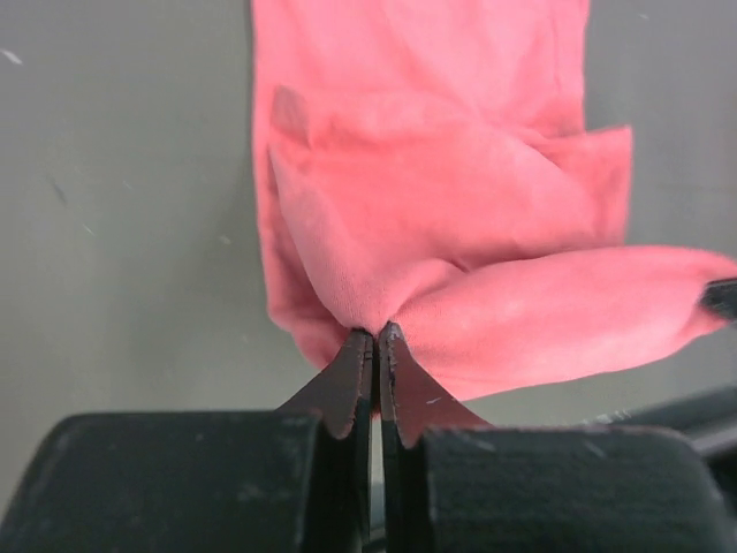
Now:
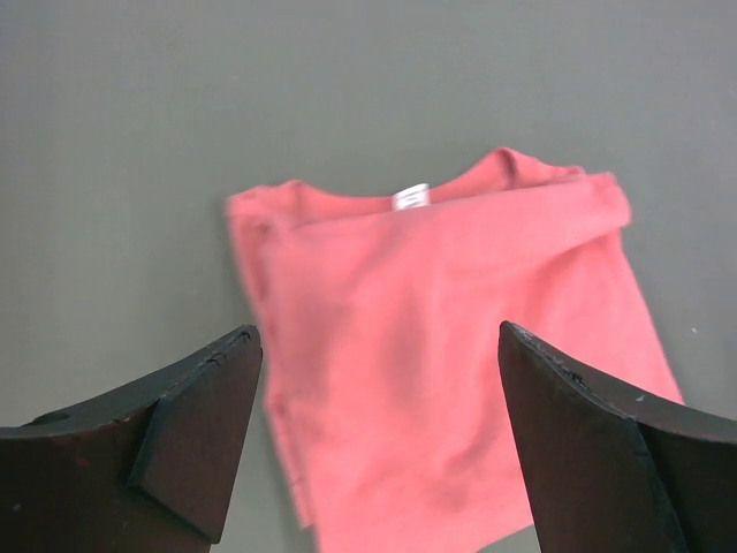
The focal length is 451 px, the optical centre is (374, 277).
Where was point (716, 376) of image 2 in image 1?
[653, 62]
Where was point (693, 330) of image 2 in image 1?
[642, 17]
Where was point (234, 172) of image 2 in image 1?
out of view
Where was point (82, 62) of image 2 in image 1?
out of view
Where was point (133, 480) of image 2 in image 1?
on the gripper
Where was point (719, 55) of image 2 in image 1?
out of view
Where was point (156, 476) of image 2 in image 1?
on the gripper
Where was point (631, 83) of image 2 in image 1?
out of view
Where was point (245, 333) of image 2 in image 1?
on the gripper
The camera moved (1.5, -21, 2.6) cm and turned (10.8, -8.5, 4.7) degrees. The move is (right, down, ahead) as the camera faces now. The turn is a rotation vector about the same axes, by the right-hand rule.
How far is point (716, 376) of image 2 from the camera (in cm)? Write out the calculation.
In image 1: (653, 62)
Lens distortion: small
Without the rotation = (653, 62) rotated by (-10.8, 8.5, -4.7) degrees = (712, 118)
Disparity in y = 118 - 376 = -258 px
Pixels from centre = 118 - 277 = -159 px
Depth = (focal length * move down - pixels from centre * move ahead) / disparity = (451 * (-21) - (-159) * 2.6) / (-258) = (-9471 - (-413.4)) / (-258) = -9057.6 / (-258) = 35.1 cm
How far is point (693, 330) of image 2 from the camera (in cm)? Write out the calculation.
In image 1: (642, 17)
Lens distortion: small
Without the rotation = (642, 17) rotated by (-10.8, 8.5, -4.7) degrees = (690, 78)
Disparity in y = 78 - 330 = -252 px
Pixels from centre = 78 - 277 = -199 px
Depth = (focal length * move down - pixels from centre * move ahead) / disparity = (451 * (-21) - (-199) * 2.6) / (-252) = (-9471 - (-517.4)) / (-252) = -8953.6 / (-252) = 35.5 cm
